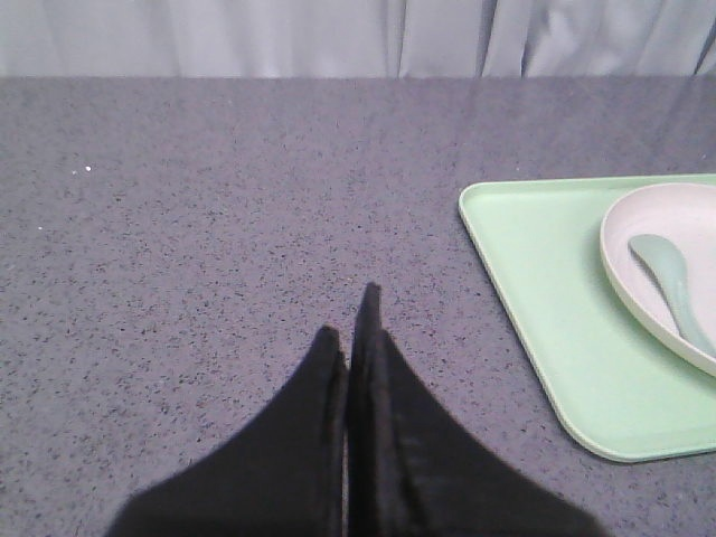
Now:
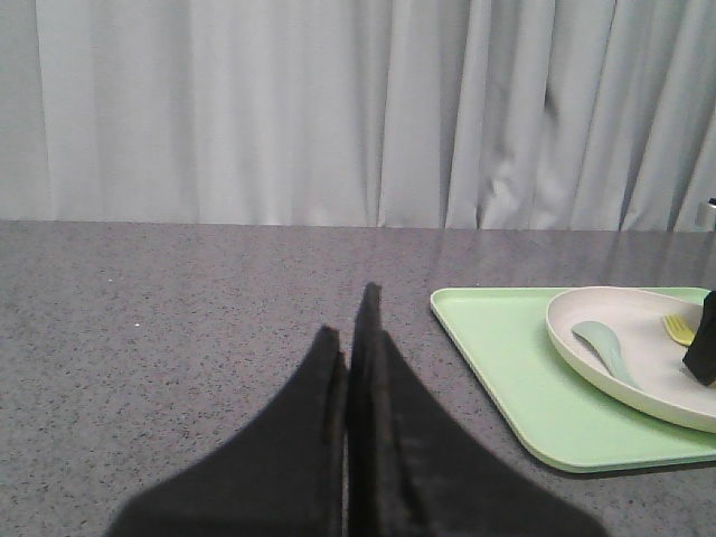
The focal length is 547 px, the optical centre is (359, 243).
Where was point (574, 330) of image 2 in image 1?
[632, 247]
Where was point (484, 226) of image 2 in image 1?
[531, 73]
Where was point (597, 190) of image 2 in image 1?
[679, 24]
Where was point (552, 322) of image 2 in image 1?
[606, 240]
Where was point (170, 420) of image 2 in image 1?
[146, 386]
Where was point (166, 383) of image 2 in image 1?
[141, 331]
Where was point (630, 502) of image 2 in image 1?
[680, 498]
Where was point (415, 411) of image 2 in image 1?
on the gripper
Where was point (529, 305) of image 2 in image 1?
[578, 201]
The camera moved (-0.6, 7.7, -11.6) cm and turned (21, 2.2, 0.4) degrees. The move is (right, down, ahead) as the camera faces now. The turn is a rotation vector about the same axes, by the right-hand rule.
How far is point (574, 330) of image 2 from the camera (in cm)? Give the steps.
In image 1: (632, 247)
Lens distortion: small
With the camera's turn undone = (632, 247) rotated by (-21, -2.2, -0.4) degrees = (625, 453)
Parallax in y = 453 − 330 = 123 px
Pixels from centre = 453 − 243 = 210 px
Depth = (focal length × move down − pixels from centre × move ahead) ÷ parallax = (547 × 7.7 − 210 × (-11.6)) ÷ 123 = (4211.9 − (-2436)) ÷ 123 = 6647.9 ÷ 123 = 54.0 cm
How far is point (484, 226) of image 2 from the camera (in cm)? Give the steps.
In image 1: (531, 73)
Lens distortion: small
With the camera's turn undone = (531, 73) rotated by (-21, -2.2, -0.4) degrees = (501, 278)
Parallax in y = 278 − 226 = 52 px
Pixels from centre = 278 − 243 = 35 px
Depth = (focal length × move down − pixels from centre × move ahead) ÷ parallax = (547 × 7.7 − 35 × (-11.6)) ÷ 52 = (4211.9 − (-406)) ÷ 52 = 4617.9 ÷ 52 = 88.8 cm
